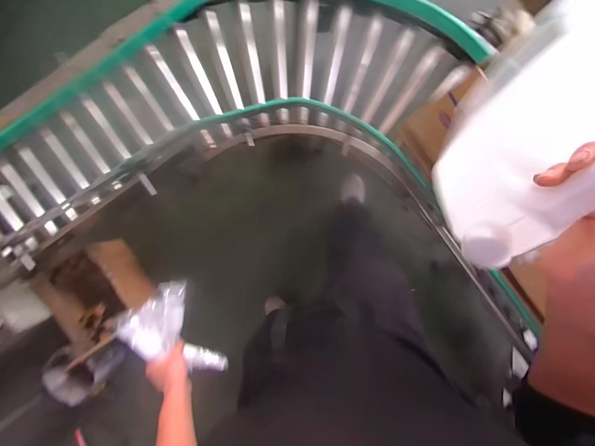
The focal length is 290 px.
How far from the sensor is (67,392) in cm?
116.4

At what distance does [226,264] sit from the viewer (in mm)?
1561

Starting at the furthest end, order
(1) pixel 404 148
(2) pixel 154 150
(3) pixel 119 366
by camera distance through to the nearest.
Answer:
(3) pixel 119 366, (1) pixel 404 148, (2) pixel 154 150

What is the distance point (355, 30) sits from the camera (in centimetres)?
101.9

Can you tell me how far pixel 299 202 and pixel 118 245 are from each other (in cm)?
83.8

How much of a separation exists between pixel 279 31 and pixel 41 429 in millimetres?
1966

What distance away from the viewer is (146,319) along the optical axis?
25.25 inches

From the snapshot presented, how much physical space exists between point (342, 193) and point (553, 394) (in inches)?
44.41

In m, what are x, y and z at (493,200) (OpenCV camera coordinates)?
(0.229, -0.027, 0.341)

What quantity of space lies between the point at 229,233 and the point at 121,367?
0.836m

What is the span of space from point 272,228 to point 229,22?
0.908 meters

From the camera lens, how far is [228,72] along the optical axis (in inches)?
40.38

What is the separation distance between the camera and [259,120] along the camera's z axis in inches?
40.28

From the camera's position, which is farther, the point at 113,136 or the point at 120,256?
the point at 120,256

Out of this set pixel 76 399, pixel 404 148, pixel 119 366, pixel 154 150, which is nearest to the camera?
pixel 154 150

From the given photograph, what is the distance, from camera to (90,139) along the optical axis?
108.0cm

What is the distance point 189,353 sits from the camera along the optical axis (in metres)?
0.695

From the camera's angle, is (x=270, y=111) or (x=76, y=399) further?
(x=76, y=399)

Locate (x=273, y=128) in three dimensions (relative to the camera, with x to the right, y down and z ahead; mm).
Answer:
(-89, -343, 1056)

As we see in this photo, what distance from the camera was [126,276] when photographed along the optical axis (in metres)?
1.268

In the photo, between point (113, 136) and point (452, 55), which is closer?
point (452, 55)

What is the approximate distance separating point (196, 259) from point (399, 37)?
1.303 m

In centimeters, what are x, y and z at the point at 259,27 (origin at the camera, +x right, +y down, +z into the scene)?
(-13.3, -68.0, 100.9)
